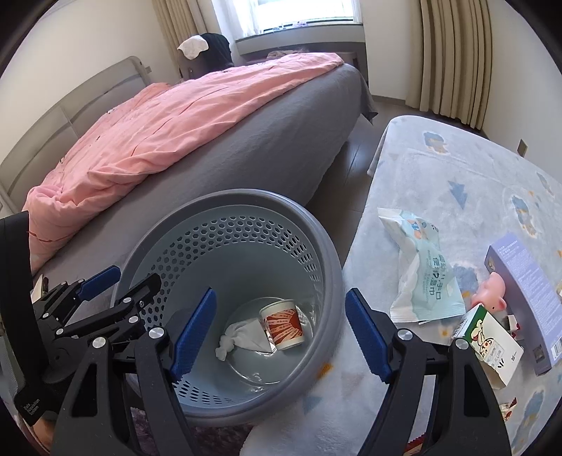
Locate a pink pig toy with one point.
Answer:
(491,291)

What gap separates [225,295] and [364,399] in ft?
1.07

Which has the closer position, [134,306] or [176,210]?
[134,306]

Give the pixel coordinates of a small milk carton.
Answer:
(491,344)

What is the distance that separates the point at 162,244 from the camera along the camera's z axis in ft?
0.89

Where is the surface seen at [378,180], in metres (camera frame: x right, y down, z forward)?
(0.127, -0.071, 0.256)

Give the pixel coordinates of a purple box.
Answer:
(527, 302)

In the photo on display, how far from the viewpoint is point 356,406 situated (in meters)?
0.12

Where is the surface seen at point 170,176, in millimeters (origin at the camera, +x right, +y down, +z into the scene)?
(-184, -96, 315)

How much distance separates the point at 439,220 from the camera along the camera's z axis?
0.20m

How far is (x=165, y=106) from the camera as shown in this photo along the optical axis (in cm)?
40.3

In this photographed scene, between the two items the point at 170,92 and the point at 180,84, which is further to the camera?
the point at 180,84

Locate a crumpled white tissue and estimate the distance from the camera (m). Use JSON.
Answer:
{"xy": [239, 335], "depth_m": 0.384}

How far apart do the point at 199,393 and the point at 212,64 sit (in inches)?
81.10

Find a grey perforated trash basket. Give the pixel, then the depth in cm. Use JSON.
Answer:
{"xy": [316, 242], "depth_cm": 19.5}

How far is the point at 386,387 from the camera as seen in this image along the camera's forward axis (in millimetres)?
120

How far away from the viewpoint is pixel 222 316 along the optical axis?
406 mm

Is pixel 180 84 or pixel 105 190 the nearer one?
pixel 105 190

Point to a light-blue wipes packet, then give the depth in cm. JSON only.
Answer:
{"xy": [421, 274], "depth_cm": 14.1}

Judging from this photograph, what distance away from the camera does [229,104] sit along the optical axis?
15.81 inches

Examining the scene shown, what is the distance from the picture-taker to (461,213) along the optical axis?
0.20m

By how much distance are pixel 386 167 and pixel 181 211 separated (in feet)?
0.96

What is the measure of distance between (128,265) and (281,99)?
0.49 metres
